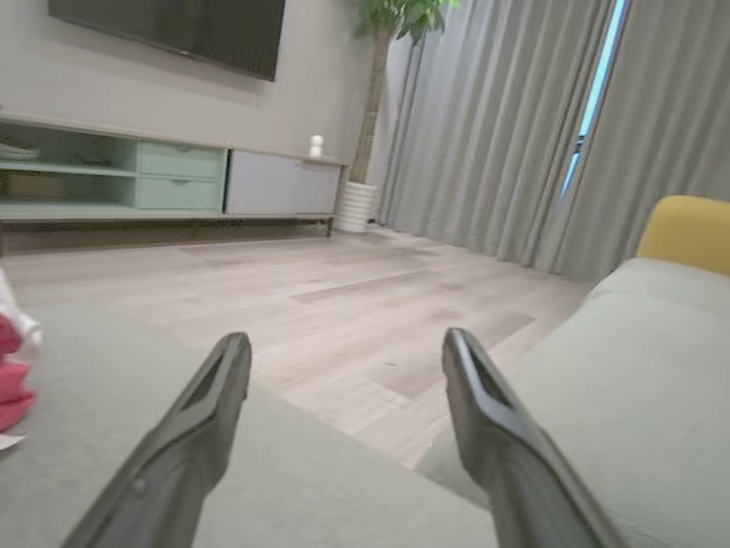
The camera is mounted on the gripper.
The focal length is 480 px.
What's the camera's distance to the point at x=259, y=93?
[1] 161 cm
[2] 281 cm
2
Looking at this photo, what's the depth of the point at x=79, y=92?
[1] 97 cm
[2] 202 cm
2
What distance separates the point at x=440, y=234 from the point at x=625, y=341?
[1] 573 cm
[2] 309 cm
2
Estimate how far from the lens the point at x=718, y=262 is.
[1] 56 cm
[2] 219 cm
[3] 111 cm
2
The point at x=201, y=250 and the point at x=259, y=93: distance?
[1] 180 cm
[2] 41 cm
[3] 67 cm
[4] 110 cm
4
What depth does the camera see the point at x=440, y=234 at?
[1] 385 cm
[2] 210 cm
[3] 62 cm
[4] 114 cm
1
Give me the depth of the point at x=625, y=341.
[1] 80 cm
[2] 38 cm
1
